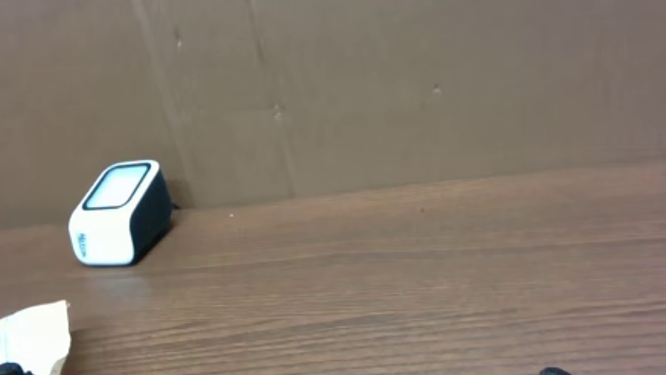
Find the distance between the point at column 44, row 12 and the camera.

61.1 cm

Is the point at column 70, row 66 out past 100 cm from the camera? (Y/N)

N

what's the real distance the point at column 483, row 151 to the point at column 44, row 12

57.6 cm

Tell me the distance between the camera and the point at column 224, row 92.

62.0 cm

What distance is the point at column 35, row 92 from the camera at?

66.2 cm

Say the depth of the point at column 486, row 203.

55.5 cm

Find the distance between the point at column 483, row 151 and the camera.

60.6 cm

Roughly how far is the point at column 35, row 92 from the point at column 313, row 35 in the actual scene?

40.3 cm

